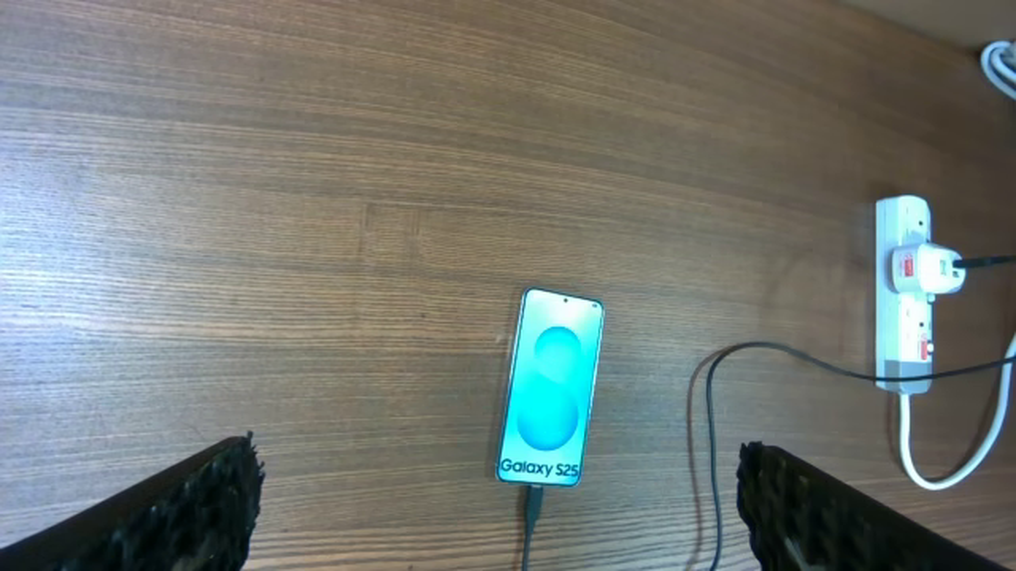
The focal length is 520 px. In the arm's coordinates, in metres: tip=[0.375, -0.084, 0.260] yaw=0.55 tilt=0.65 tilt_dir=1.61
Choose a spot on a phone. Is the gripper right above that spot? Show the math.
Phone: at (556, 357)
Where the gripper would land: (367, 372)
Error right in the picture: about 0.141 m
Error up in the picture: about 0.010 m
Picture right, in the arm's axes = (cos(yaw), sin(yaw)) = (cos(0.55), sin(0.55)) = (0.853, 0.523)
Picture up, in the arm's axes = (-sin(yaw), cos(yaw)) = (-0.523, 0.853)
Move = error right * picture right + error up * picture up = 0.141 * (0.853, 0.523) + 0.010 * (-0.523, 0.853) = (0.115, 0.082) m
New position = tip + move = (0.375, -0.084) + (0.115, 0.082) = (0.490, -0.002) m
Length of the move = sqrt(0.115^2 + 0.082^2) = 0.141 m
Lined up (within 0.02 m)? 0.141 >= 0.02, so no
